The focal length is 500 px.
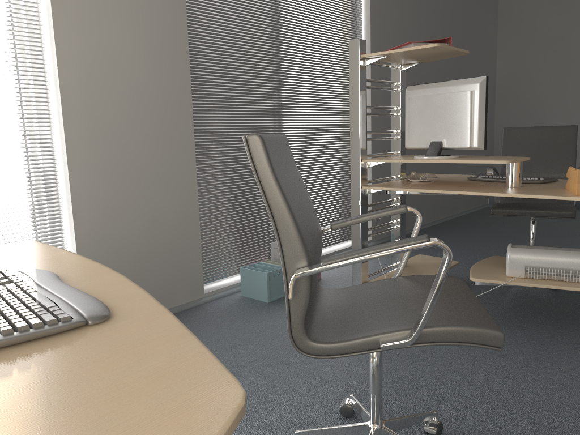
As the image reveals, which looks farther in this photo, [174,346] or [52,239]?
[52,239]

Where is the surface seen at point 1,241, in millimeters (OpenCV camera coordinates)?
(-1366, 114, 2382)

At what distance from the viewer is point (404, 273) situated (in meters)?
3.23

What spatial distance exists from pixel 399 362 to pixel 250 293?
1.25m

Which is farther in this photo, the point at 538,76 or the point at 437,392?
the point at 538,76

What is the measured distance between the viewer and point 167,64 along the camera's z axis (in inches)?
114

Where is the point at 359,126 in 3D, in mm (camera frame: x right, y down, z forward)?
(404, -525, 2902)

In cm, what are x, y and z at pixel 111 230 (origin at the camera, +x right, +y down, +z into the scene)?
(-96, 7, 272)

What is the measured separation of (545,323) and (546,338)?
0.72 feet

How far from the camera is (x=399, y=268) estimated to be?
178 centimetres

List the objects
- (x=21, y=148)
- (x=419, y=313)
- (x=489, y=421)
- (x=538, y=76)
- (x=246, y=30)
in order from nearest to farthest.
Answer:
(x=419, y=313), (x=489, y=421), (x=21, y=148), (x=246, y=30), (x=538, y=76)

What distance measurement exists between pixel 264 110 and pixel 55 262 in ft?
8.21

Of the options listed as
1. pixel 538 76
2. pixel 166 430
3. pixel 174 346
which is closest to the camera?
pixel 166 430

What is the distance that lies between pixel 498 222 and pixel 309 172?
2.71 meters

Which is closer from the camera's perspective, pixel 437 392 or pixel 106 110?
pixel 437 392

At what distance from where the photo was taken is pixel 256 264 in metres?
3.39

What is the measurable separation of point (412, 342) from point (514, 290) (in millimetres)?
2318

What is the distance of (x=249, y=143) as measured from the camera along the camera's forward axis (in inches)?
49.8

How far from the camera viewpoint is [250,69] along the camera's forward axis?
11.4 feet

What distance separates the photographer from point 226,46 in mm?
3305

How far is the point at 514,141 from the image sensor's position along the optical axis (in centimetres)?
365

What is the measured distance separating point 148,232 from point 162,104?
74 cm

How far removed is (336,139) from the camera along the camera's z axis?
4285mm
